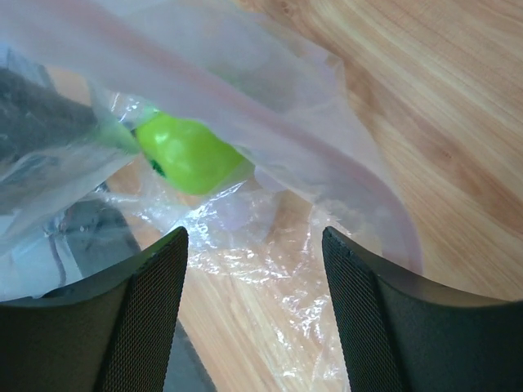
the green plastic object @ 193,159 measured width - 2 inches
